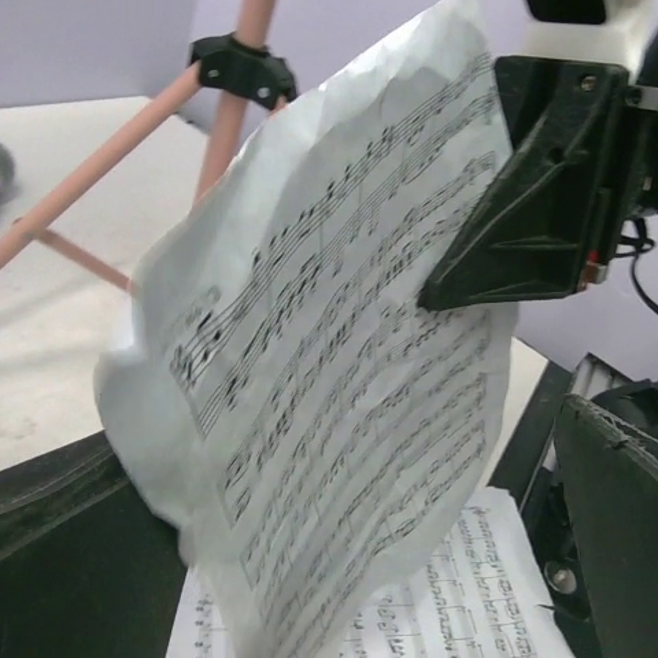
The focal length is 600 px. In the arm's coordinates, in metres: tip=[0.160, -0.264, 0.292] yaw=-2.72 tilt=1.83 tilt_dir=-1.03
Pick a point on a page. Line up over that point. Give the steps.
Page: pixel (298, 398)
Where the gripper would land: below the image
Gap right in the image ≈ -0.018 m
Gap up in the image ≈ 0.019 m
Image right, in the arm's axes = (cos(yaw), sin(yaw)) = (cos(-2.72), sin(-2.72)) = (-0.912, -0.409)
Image up, in the arm's axes = (-sin(yaw), cos(yaw)) = (0.409, -0.912)
Move = gap right × image right + gap up × image up = -0.018 × (-0.912, -0.409) + 0.019 × (0.409, -0.912) = (0.024, -0.010) m
Target = tip + move = (0.160, -0.264) + (0.024, -0.010) = (0.184, -0.274) m
Length of the move = √(0.024² + (-0.010)²) = 0.026 m
Already lined up (within 0.02 m)? 0.026 ≥ 0.02, so no
